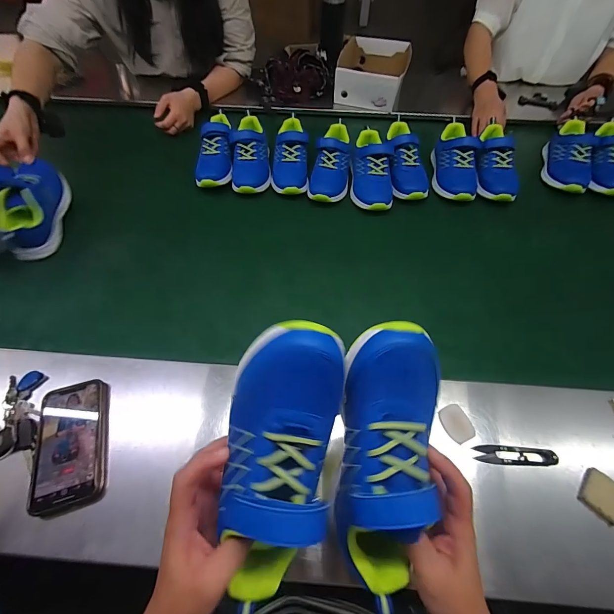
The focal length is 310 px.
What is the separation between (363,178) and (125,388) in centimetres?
61.2

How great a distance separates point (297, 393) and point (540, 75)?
1.270 metres

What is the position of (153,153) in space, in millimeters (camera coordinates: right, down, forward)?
(-374, -372, 754)

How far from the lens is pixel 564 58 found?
0.908 meters

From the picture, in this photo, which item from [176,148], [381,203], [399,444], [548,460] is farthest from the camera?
[176,148]

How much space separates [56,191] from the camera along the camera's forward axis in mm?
652

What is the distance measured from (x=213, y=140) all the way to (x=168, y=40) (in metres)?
0.414

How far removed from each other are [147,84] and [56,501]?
120.0 cm

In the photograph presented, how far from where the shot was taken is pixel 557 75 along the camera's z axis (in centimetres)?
93.6

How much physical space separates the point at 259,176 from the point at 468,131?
0.616 metres

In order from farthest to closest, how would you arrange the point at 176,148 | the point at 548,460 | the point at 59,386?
the point at 176,148, the point at 59,386, the point at 548,460

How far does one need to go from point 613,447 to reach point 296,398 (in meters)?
0.482

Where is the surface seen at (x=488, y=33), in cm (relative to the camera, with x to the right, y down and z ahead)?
(52.5, -78.9, 89.7)

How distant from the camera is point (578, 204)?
28.99 inches

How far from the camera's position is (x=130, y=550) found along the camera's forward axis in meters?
0.349

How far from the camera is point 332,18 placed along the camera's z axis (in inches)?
32.67

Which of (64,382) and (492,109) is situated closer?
(64,382)

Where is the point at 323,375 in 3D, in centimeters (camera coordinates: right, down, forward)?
(1.2, 5.0, 22.6)

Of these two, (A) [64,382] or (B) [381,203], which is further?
(B) [381,203]

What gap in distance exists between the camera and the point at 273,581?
0.250 metres

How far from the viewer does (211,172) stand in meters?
0.695

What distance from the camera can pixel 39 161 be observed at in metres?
0.657

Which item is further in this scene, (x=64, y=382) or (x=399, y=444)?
(x=64, y=382)
